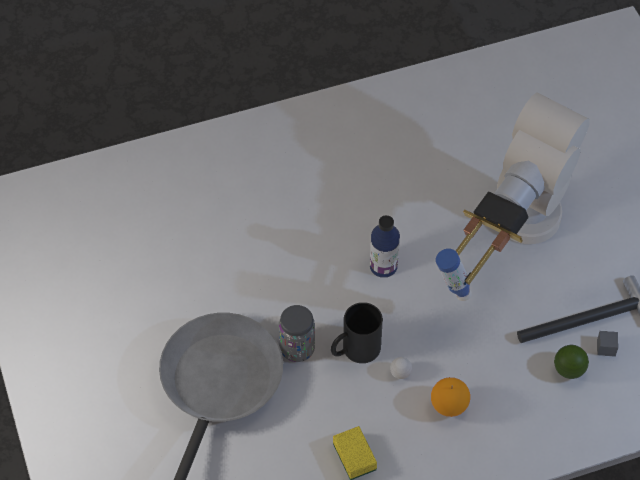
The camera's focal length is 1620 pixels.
From the camera's point of view, is the mug at <360, 333> more than 5ft away? Return JSON.

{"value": true}

What is the true 3D distance from the bottle at <453, 273> to the mug at <360, 333>, in feet? Return JSON.

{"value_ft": 0.9}

The point at <158, 223> is how far from the camera, in feet? Return JSON.

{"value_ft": 11.0}

Find the depth of the pan at <219, 372>. In feet, please. Return JSON.

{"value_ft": 10.4}

How much is the distance from the cube at <607, 343> to the pan at <219, 372>, in feet? Return JSON.

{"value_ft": 2.5}

What depth would a depth sensor at the camera report for the bottle at <453, 273>, in feet? Return JSON.

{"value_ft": 10.0}

Check whether the distance from the camera to the cube at <607, 343> is below 20ft. Return JSON.

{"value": true}

Estimate, in the real 3D scene, the distance from the point at <512, 309> to the point at <289, 344>. In feet, please. Return JSON.

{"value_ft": 1.5}

